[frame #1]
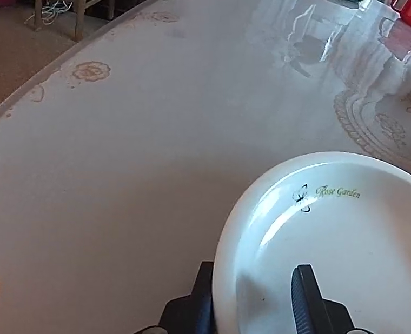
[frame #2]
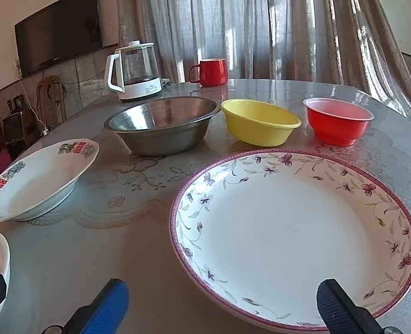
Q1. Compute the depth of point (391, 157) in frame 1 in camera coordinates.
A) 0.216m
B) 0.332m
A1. A

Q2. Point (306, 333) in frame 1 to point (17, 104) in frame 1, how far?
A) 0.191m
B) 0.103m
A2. A

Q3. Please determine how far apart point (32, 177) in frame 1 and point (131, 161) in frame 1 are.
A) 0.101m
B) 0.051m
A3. B

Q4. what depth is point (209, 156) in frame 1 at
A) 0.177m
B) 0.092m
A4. A

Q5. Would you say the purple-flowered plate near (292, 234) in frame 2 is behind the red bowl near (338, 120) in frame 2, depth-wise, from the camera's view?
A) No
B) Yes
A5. A

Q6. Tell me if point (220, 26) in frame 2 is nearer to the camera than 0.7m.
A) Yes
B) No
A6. B

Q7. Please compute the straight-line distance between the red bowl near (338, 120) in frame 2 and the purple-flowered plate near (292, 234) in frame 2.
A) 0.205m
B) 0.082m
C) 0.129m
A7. A

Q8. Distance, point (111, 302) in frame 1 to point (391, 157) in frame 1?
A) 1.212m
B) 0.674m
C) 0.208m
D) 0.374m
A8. C

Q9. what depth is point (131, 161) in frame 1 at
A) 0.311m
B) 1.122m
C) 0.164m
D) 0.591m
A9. C

